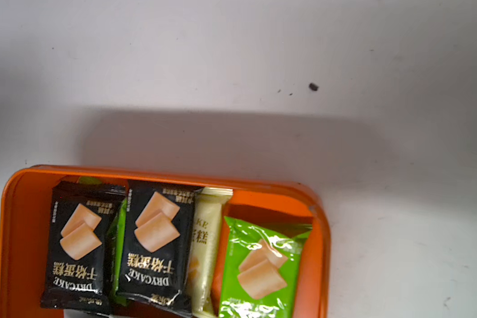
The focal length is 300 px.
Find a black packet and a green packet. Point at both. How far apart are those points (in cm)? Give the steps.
Black packet: pixel (83, 204), depth ≈ 19.0 cm
Green packet: pixel (263, 255), depth ≈ 17.9 cm
Gap across the image ≈ 11.5 cm
Depth gap = 19.0 − 17.9 = 1.1 cm
Straight-line distance = √(gap across the image² + depth gap²) = √(11.5² + 1.1²) = 11.6 cm
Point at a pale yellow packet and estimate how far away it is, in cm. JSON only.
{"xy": [213, 196], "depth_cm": 18.9}
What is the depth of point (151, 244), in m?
0.18
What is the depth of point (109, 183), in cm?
19.8
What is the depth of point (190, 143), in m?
0.20
